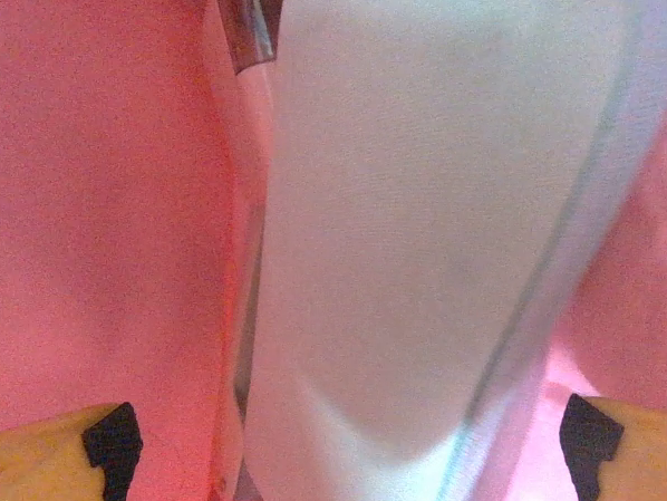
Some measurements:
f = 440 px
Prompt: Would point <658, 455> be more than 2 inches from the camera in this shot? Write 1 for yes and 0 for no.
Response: 1

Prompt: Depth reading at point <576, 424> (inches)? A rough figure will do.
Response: 3 inches

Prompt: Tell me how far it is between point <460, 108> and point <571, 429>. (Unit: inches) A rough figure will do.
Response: 3 inches

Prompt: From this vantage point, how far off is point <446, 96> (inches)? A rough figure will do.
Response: 3 inches

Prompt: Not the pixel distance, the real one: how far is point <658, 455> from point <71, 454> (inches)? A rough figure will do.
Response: 4 inches

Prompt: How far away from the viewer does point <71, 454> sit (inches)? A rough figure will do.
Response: 3 inches

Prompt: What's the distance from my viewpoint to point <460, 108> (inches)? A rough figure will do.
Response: 3 inches

